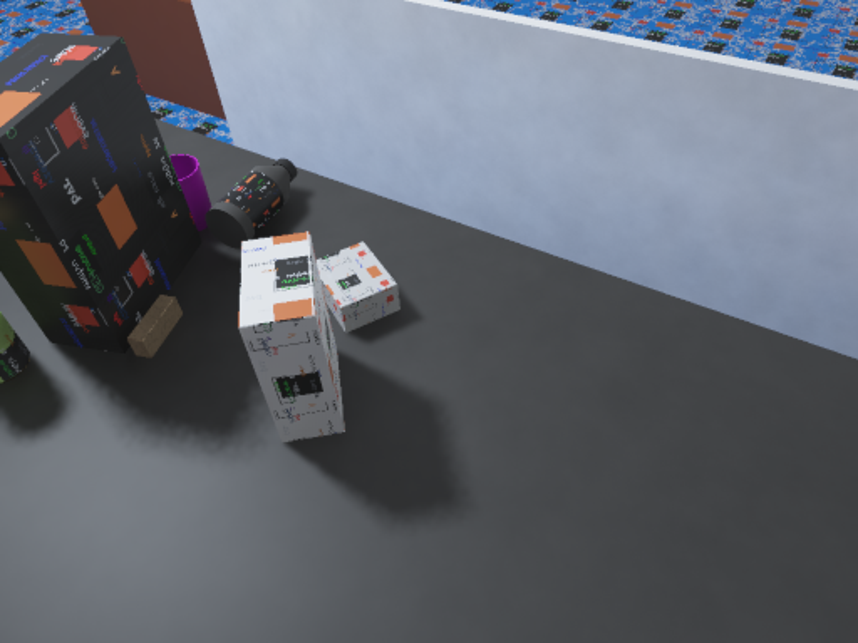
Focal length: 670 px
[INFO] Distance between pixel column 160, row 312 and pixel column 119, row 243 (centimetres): 7.8cm
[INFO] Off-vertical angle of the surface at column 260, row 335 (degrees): 0°
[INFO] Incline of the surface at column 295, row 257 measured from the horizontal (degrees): 0°
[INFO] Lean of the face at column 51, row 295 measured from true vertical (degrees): 0°
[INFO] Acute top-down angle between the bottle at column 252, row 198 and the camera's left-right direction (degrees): 66°
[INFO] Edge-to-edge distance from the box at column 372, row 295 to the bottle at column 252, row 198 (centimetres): 10.3cm
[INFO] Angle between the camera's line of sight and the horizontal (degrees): 47°
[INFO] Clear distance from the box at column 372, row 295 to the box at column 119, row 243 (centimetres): 16.2cm
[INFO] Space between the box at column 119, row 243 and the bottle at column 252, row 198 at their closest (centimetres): 1.4cm
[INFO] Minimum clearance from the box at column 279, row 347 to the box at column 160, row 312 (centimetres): 12.9cm
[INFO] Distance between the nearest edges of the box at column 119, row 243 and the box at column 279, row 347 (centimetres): 16.1cm
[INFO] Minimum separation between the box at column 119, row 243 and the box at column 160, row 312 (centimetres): 1.3cm
